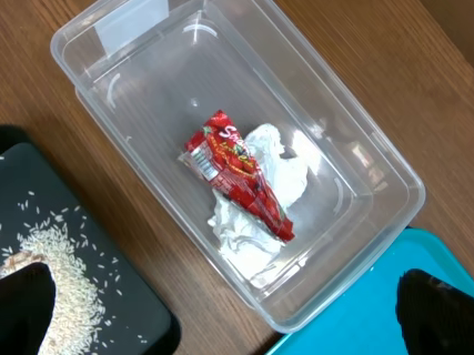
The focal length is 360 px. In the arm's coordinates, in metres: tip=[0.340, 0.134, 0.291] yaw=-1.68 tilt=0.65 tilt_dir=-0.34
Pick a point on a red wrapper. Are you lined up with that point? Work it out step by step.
Red wrapper: pixel (218, 155)
Where the gripper would land if lowered straight down: (178, 236)
Offset right in the image ≈ 0.031 m
Offset up in the image ≈ 0.076 m
Image right, in the arm's axes = (cos(yaw), sin(yaw)) = (cos(-1.68), sin(-1.68)) = (-0.109, -0.994)
Image up, in the arm's axes = (-sin(yaw), cos(yaw)) = (0.994, -0.109)
Move = offset right · image right + offset up · image up = 0.031 · (-0.109, -0.994) + 0.076 · (0.994, -0.109) = (0.072, -0.039) m
Goal = tip + move = (0.340, 0.134) + (0.072, -0.039) = (0.412, 0.095) m
Distance to move = √(0.072² + (-0.039)²) = 0.082 m
Lined up (within 0.02 m)? 0.082 ≥ 0.02, so no
